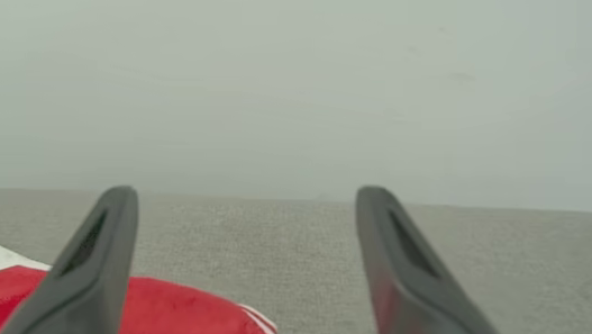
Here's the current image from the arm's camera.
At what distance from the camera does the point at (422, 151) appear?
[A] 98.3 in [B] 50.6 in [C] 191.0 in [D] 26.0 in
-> [D]
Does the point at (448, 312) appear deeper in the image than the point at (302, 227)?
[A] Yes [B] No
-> [B]
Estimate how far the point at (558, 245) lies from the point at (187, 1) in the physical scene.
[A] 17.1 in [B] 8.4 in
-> [A]
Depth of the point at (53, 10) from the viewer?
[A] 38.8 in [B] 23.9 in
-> [B]
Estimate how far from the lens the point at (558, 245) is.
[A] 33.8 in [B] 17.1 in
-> [B]
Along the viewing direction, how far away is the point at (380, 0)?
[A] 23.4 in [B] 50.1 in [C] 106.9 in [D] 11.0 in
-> [A]
